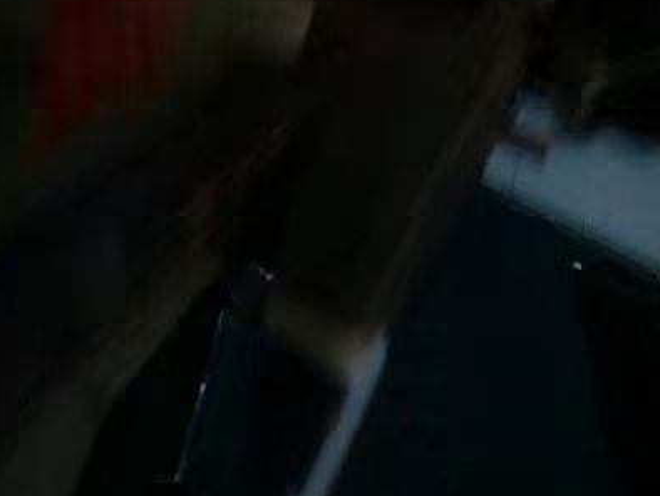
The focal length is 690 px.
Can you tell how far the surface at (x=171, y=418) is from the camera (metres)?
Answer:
I'd estimate 0.077 m.
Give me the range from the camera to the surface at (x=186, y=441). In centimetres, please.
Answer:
Approximately 7.4 cm.
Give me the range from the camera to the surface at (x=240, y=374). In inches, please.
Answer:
About 3.4 in from the camera.
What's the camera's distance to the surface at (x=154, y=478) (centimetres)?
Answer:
7.1 cm.
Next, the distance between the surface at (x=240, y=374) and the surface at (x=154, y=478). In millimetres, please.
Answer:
Somewhere around 19 mm.
